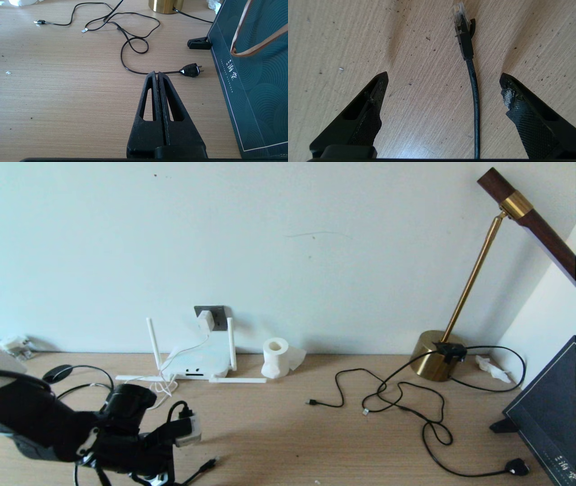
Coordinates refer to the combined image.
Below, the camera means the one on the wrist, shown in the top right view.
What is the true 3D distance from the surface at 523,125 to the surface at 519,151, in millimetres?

80 millimetres

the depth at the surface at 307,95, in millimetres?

143 millimetres

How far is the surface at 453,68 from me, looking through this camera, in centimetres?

12.6 centimetres

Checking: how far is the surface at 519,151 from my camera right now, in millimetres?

146 millimetres

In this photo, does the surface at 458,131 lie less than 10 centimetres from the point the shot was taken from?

no

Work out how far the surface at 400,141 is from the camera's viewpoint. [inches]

6.0 inches

